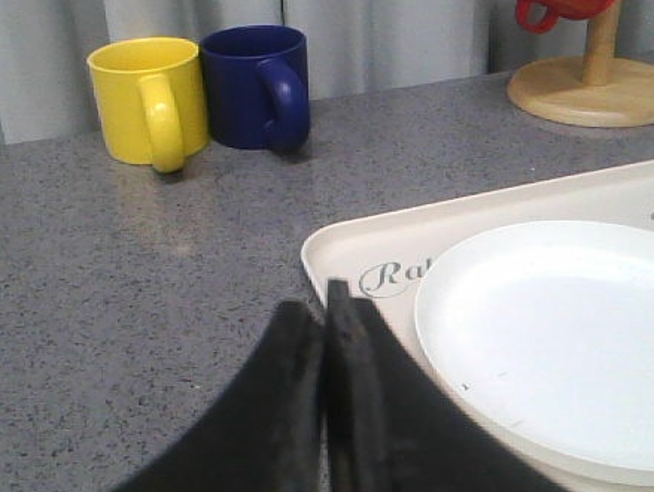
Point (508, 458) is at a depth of 7 cm.
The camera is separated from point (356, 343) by 10 cm.
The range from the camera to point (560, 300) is 41 cm.
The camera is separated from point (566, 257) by 44 cm.
